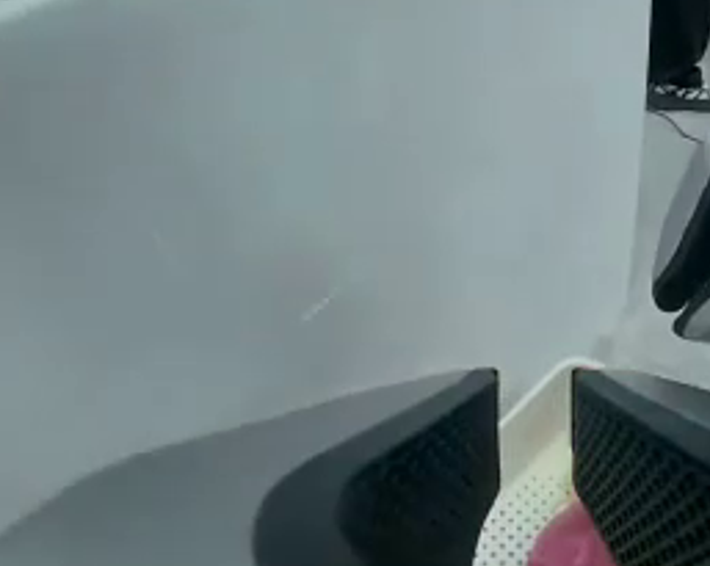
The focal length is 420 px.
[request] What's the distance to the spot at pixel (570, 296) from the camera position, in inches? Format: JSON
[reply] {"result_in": 18.9}
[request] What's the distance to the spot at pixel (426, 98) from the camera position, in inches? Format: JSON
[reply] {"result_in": 9.7}
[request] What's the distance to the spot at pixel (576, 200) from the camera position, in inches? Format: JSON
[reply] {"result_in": 15.4}
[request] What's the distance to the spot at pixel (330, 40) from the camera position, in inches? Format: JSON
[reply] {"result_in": 8.0}
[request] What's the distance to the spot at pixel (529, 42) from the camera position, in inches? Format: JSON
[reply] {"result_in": 10.1}
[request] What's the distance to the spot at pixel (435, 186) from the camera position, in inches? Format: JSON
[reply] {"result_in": 11.2}
